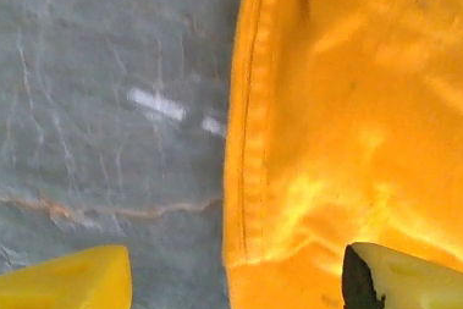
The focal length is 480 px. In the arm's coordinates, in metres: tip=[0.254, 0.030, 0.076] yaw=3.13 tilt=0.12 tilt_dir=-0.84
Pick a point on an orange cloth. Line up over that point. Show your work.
Orange cloth: pixel (428, 81)
Where the gripper would land: (247, 140)
Offset right in the picture ≈ 0.052 m
Offset up in the picture ≈ 0.019 m
Picture right, in the arm's axes = (cos(yaw), sin(yaw)) = (cos(3.13), sin(3.13)) = (-1.000, 0.012)
Picture up, in the arm's axes = (-sin(yaw), cos(yaw)) = (-0.012, -1.000)
Move = offset right × picture right + offset up × picture up = 0.052 × (-1.000, 0.012) + 0.019 × (-0.012, -1.000) = (-0.052, -0.018) m
Target = tip + move = (0.254, 0.030) + (-0.052, -0.018) = (0.202, 0.012) m
Distance to move = √((-0.052)² + (-0.018)²) = 0.055 m
Lined up before the move (within 0.02 m)? 0.055 ≥ 0.02, so no
